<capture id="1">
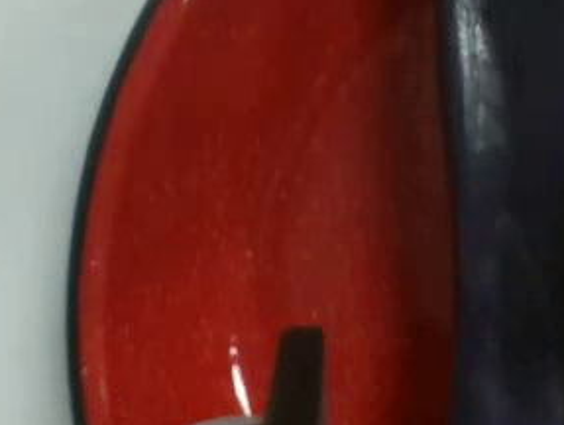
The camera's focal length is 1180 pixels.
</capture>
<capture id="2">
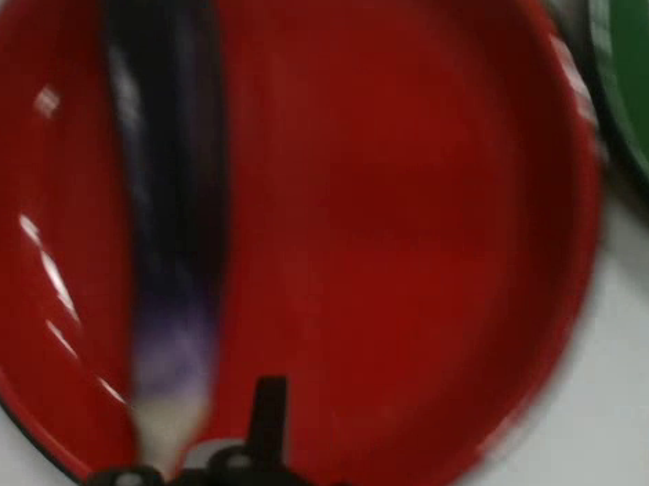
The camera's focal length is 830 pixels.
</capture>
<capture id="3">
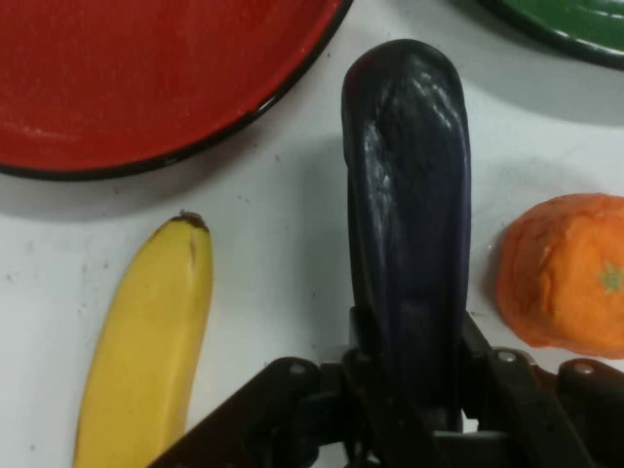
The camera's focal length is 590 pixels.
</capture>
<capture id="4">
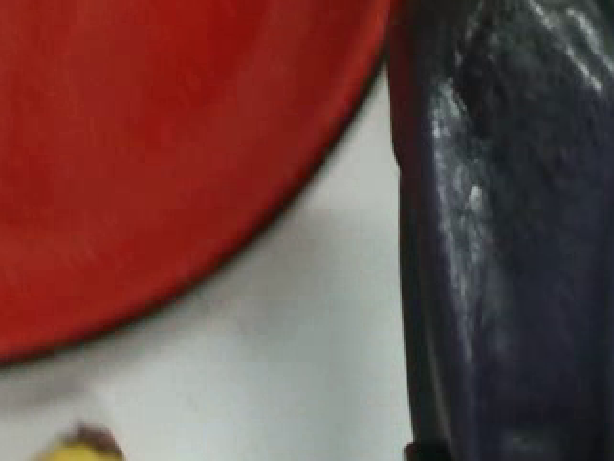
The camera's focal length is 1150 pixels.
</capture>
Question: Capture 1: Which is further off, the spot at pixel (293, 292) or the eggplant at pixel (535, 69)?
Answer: The spot at pixel (293, 292)

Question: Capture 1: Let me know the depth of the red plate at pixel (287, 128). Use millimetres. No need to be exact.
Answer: Roughly 263 mm

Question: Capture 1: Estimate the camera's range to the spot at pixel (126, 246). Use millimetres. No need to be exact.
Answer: Roughly 253 mm

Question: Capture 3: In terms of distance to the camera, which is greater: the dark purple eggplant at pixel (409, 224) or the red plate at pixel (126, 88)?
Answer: The red plate

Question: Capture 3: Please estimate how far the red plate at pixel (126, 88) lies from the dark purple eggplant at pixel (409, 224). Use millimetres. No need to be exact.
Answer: Roughly 160 mm

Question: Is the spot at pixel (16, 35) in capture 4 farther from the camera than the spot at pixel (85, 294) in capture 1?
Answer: Yes

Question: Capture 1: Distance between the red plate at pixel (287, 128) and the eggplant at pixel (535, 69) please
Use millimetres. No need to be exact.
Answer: Roughly 63 mm

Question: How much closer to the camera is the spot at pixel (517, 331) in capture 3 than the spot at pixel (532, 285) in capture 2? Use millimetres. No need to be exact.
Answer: 77 mm

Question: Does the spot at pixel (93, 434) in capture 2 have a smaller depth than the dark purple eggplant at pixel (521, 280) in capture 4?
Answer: No

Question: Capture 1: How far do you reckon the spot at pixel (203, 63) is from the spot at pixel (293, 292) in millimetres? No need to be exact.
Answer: Roughly 53 mm

